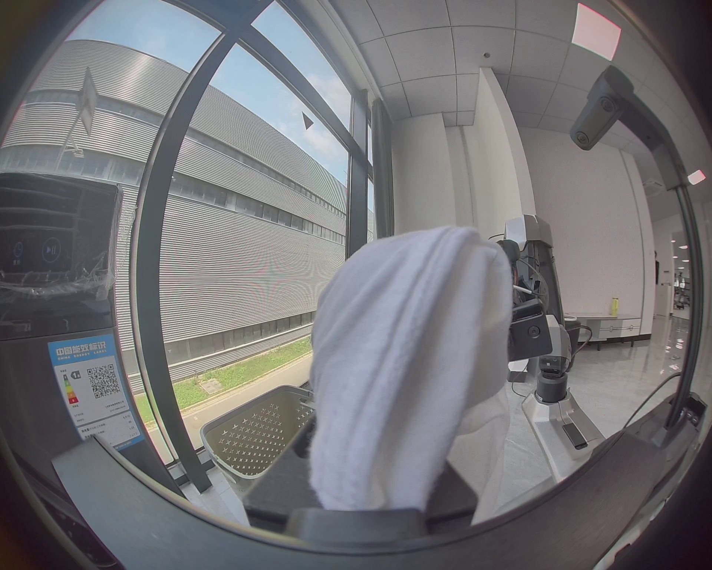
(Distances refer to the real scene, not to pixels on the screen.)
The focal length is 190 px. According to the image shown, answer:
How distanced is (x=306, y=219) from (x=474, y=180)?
1.93 m

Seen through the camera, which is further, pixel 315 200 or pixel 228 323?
pixel 315 200

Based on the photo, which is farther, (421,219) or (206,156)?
(421,219)

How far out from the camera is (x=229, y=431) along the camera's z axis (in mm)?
451

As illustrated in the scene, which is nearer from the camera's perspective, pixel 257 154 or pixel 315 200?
pixel 257 154

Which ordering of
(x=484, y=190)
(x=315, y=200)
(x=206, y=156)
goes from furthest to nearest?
(x=484, y=190), (x=315, y=200), (x=206, y=156)

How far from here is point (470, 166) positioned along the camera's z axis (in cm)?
180.6

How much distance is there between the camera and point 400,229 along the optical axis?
1.98 m

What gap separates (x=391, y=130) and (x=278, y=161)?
1.82 m

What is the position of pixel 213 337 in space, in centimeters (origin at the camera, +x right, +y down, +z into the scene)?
(-60.8, 21.8, 69.2)

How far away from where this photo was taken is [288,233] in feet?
3.32

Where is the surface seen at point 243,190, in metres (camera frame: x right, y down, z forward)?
(-0.502, -0.430, 0.734)

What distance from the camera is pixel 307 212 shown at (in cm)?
111.4

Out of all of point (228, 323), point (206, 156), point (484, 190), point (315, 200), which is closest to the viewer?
point (206, 156)

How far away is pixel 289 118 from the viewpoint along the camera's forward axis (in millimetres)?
834

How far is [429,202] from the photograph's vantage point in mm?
1859

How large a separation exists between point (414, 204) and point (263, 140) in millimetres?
1591

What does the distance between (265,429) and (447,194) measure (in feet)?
7.52

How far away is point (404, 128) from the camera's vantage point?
188.1 centimetres

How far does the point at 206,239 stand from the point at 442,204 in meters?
2.00

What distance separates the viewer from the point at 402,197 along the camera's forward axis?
6.413 feet

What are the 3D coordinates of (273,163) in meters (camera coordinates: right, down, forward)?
(-0.418, -0.620, 0.831)

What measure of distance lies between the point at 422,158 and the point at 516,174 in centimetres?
108.2
